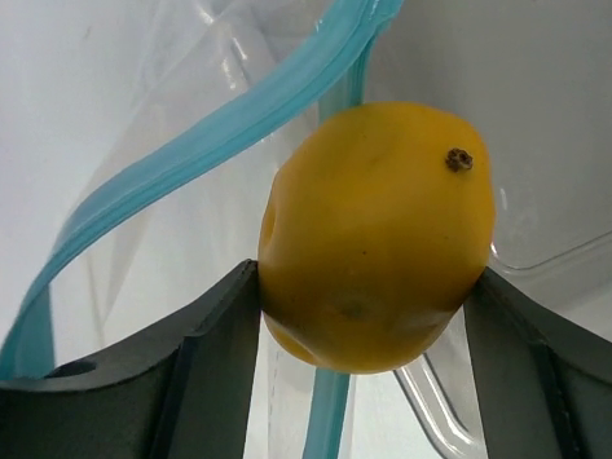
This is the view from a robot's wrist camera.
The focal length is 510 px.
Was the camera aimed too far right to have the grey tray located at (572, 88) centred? no
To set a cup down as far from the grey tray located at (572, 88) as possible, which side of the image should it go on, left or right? left
